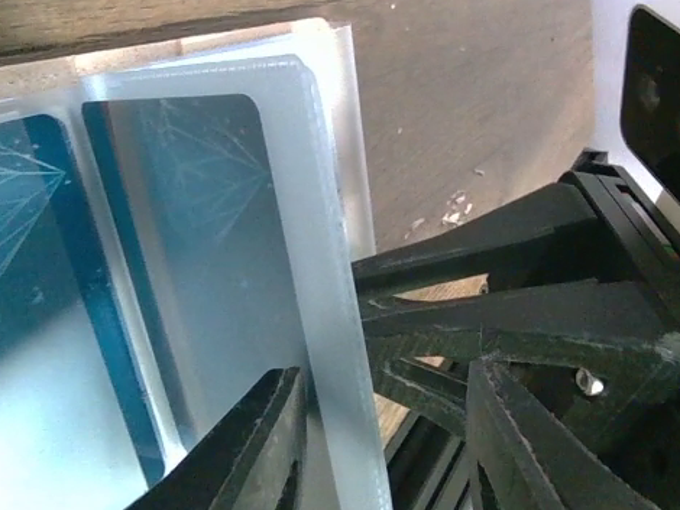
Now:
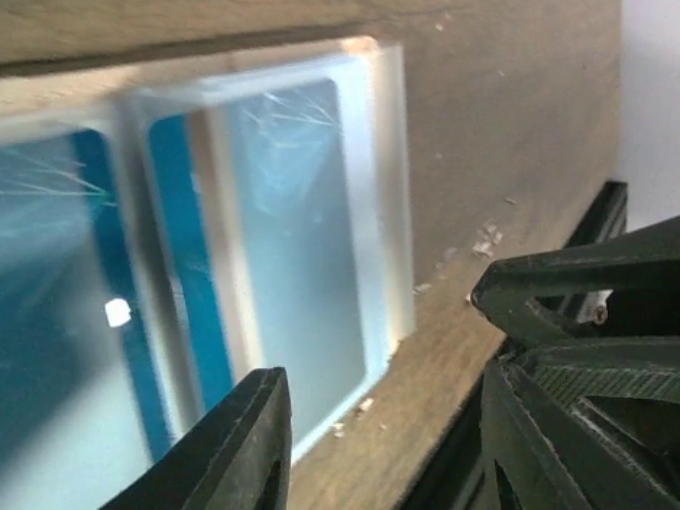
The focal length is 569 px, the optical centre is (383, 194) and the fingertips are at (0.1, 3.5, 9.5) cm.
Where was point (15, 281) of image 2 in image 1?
out of view
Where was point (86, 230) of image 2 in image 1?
[44, 206]
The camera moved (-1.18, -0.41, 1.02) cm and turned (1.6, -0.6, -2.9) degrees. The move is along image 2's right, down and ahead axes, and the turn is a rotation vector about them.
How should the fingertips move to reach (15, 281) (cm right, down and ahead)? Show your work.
Match in image 1: out of view, so can't triangulate
Depth by eye ≈ 8.5 cm
Right of the camera = (x - centre x) × depth / focal length = (15 - 383) × 8.5 / 569 = -5.5 cm
Down from the camera = (y - centre y) × depth / focal length = (281 - 194) × 8.5 / 569 = 1.3 cm
From the fingertips = (right, down, depth) - fingertips = (-5.5, 1.3, 8.5) - (0.1, 3.5, 9.5) = (-5.6, -2.2, -1.0) cm
Would the fingertips close on that exact spot? no
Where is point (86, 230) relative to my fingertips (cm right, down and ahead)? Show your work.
Match in image 1: (44, 206)
Lens distortion: small
Corrected for the turn = (44, 206) rotated by (-1.6, 0.6, 2.9) degrees = (51, 205)
Shift in x = 51 - 86 = -35 px
Pixels from centre = 51 - 383 = -332 px
Depth = (focal length × move right - pixels from centre × move ahead) / shift = (569 × (-1.18) - (-332) × 1.02) / (-35) = (-671.42 - (-338.64)) / (-35) = -332.78 / (-35) = 9.5 cm
Right of the camera = (x - centre x) × depth / focal length = (86 - 383) × 9.5 / 569 = -5.0 cm
Down from the camera = (y - centre y) × depth / focal length = (230 - 194) × 9.5 / 569 = 0.6 cm
From the fingertips = (right, down, depth) - fingertips = (-5.0, 0.6, 9.5) - (0.1, 3.5, 9.5) = (-5.1, -2.9, 0.0) cm
Would the fingertips close on that exact spot? no
